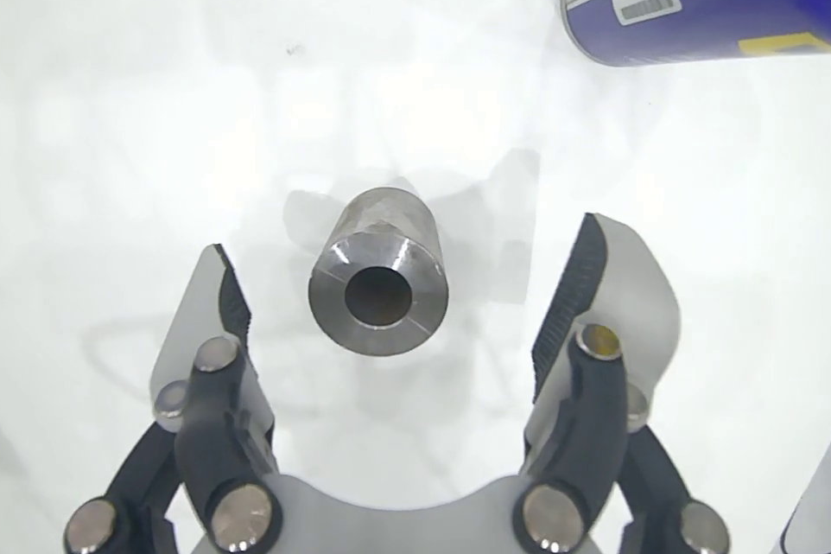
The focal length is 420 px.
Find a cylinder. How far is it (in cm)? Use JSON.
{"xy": [377, 292], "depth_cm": 12.0}
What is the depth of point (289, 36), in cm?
13.8
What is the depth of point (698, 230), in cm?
16.1
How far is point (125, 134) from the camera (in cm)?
14.9
